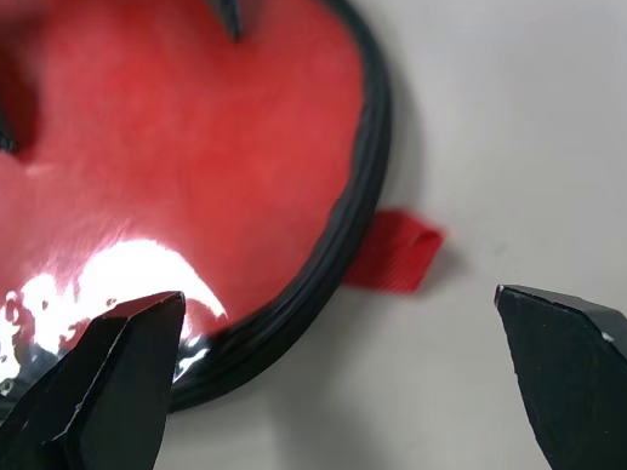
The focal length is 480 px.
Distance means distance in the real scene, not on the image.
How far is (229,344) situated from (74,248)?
0.055 meters

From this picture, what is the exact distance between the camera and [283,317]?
0.430ft

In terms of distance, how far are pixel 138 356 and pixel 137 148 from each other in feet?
0.302

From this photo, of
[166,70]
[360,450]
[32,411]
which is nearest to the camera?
[32,411]

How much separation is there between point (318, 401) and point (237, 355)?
0.082 feet

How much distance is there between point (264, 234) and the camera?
5.50 inches

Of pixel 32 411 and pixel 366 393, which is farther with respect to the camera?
pixel 366 393

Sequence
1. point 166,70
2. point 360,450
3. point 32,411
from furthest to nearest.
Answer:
point 166,70, point 360,450, point 32,411

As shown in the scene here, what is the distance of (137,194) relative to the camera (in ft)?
0.473

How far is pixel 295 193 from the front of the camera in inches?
5.69

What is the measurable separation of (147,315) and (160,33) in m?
0.116

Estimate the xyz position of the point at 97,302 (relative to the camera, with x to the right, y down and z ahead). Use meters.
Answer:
(-0.061, 0.019, 0.133)

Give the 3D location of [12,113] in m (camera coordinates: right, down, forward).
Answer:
(-0.097, -0.039, 0.151)

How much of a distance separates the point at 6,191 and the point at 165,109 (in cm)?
5.5

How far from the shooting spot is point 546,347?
8.6 cm

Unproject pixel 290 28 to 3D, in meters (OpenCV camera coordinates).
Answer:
(-0.008, -0.068, 0.161)

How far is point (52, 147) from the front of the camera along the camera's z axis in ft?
0.490

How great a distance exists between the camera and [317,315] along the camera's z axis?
0.135 meters

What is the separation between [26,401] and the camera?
0.060 metres

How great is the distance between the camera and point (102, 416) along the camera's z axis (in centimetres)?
6.2

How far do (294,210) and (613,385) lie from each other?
0.092m

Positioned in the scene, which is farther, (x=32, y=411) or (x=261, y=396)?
(x=261, y=396)
